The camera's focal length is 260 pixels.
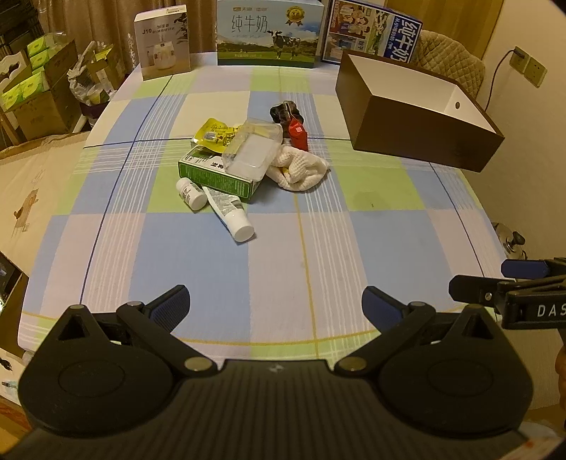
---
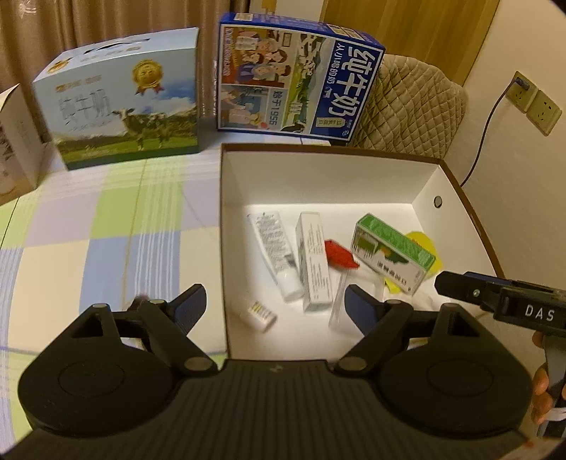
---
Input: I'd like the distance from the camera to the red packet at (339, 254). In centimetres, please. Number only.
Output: 32.0
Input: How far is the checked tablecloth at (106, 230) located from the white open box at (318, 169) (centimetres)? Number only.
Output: 32.1
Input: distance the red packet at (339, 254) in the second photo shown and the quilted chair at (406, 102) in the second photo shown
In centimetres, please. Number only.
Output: 45.6
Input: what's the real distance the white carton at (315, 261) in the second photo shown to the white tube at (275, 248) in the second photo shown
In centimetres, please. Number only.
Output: 6.0
